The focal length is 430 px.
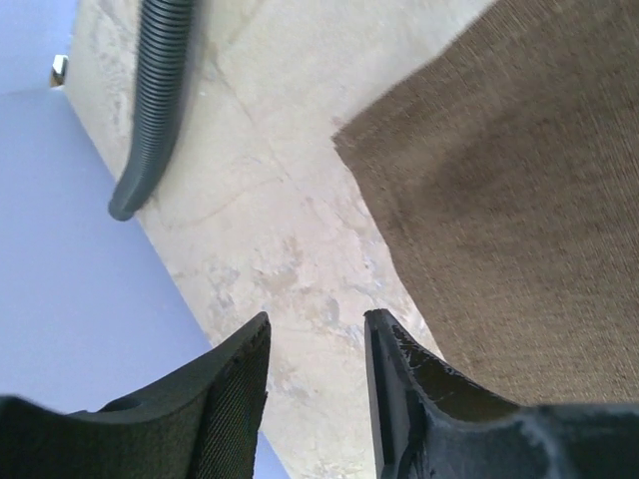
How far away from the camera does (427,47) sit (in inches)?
5.90

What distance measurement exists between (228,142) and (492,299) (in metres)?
0.173

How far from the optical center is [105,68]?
0.330 metres

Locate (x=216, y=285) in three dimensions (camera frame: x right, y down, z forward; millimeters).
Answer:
(-83, 38, 353)

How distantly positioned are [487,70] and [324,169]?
0.092 meters

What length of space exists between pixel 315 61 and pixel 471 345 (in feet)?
0.477

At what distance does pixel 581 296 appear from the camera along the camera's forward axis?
0.481 ft

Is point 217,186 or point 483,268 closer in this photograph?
point 483,268

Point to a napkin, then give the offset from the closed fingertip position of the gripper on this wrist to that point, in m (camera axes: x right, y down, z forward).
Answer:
(596, 200), offset (0.087, -0.039, -0.017)

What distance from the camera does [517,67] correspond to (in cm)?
13.2

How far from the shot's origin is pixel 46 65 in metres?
0.412

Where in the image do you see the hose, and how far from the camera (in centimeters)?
[157,100], 24.8 centimeters

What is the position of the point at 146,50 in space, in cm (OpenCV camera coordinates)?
(-8.9, -9.8, 22.7)

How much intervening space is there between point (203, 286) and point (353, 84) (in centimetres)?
24.5

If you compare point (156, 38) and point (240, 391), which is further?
point (156, 38)

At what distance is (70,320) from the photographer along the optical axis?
1.327 ft

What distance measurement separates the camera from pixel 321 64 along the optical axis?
0.611 ft

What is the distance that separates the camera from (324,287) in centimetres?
25.2

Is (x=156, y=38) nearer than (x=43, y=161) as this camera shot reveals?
Yes
